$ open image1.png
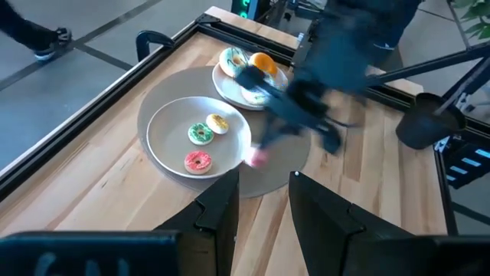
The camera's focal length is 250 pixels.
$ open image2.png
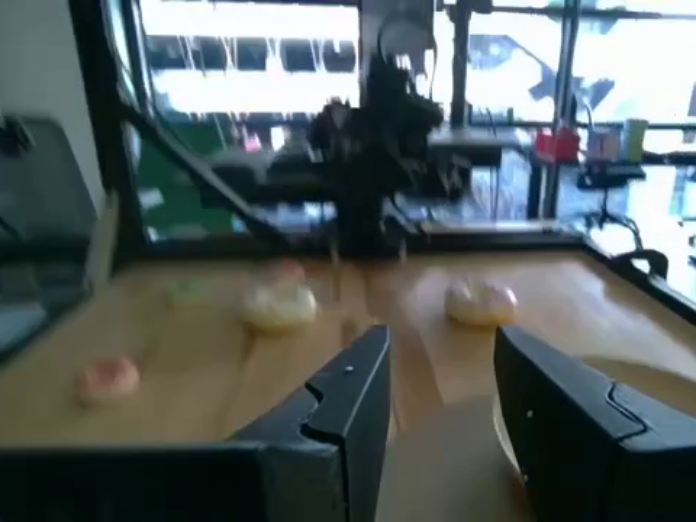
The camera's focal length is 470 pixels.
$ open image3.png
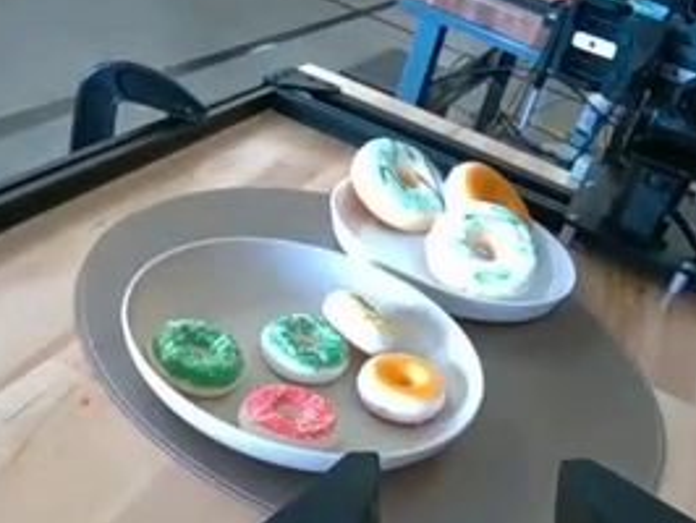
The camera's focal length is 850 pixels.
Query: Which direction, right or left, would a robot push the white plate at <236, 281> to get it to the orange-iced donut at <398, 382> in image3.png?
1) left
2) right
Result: 2
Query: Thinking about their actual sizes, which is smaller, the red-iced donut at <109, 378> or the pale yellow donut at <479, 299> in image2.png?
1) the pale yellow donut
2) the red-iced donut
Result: 2
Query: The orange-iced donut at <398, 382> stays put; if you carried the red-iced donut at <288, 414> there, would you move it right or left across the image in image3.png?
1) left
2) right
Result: 2
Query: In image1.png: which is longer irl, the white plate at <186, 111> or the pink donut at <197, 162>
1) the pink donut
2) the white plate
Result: 2
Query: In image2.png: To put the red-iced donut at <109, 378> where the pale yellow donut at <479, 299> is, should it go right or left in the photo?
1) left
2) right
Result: 2
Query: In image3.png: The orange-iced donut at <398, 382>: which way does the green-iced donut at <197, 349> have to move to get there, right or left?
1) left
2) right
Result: 2
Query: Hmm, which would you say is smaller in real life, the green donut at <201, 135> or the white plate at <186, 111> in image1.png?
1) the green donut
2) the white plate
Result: 1
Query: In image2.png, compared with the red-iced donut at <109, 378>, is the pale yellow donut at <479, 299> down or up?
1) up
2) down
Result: 1
